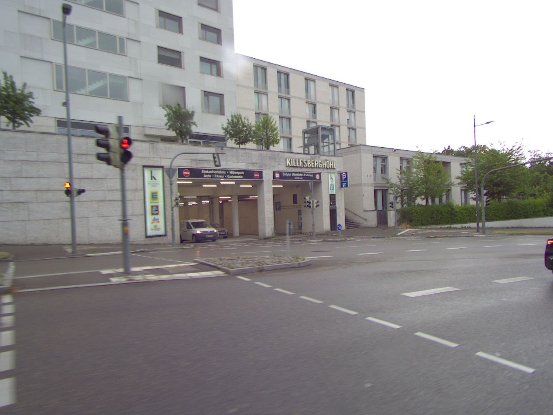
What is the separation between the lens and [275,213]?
40.9 meters

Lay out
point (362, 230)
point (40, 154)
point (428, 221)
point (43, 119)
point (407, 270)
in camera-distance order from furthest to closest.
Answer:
point (428, 221) > point (362, 230) > point (43, 119) > point (40, 154) > point (407, 270)

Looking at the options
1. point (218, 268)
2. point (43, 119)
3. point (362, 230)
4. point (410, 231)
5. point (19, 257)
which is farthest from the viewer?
point (362, 230)

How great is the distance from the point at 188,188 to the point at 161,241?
11.1 m

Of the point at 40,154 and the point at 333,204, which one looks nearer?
the point at 40,154

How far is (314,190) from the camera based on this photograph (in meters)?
33.3

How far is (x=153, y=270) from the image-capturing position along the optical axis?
8049mm

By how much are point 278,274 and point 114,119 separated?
195 inches

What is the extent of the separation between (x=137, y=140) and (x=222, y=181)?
7497mm

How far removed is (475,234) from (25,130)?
33951 mm

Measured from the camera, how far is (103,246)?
17796 millimetres

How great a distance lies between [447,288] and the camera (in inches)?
271

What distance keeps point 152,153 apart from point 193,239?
21.9 ft

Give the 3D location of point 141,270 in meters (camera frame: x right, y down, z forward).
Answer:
(-3.19, 1.44, 7.93)

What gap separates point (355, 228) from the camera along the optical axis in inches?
1321

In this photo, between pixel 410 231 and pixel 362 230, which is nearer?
pixel 410 231

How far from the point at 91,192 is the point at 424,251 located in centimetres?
1854

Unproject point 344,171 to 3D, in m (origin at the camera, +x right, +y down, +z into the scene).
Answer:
(6.58, -3.43, 33.62)

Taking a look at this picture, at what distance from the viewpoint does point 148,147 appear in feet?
73.9

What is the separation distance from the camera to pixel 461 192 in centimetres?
5242

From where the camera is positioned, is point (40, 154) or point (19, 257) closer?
point (19, 257)

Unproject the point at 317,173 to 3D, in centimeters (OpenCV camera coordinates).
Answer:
(385, -306, 3257)

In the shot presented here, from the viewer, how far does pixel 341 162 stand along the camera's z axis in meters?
38.4
